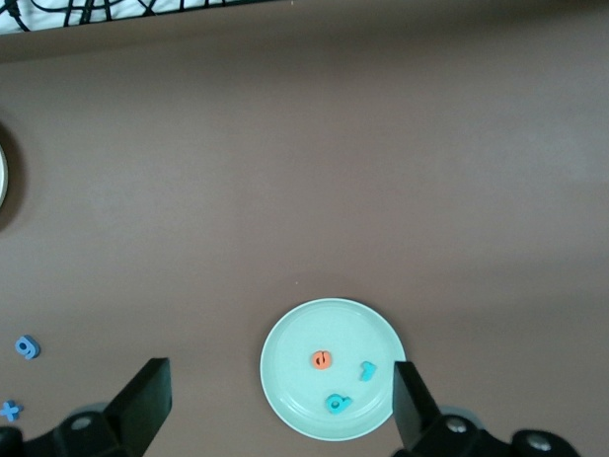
i need the depth for pixel x=266, y=150
Answer in meters. Answer in a sentence.
Answer:
Pixel x=266, y=150 sits about 0.532 m away.
Give me the depth of pixel x=548, y=196. Answer in meters. Tell me briefly.
Answer:
0.508 m from the camera.
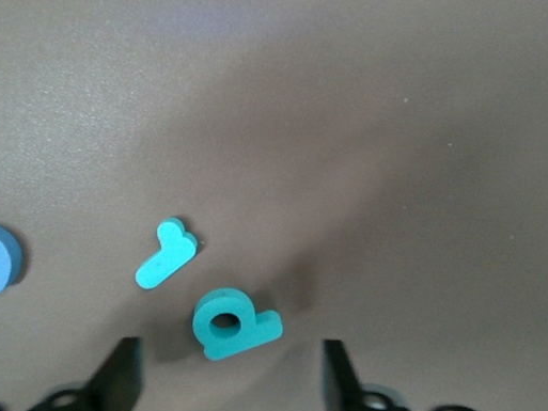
i need the depth for pixel x=100, y=15
Answer in meters. Answer in a sentence.
Answer:
Pixel x=100, y=15 sits about 0.135 m away.
Give me the depth of pixel x=79, y=63. Answer in meters. Tell me briefly.
Answer:
0.138 m from the camera.
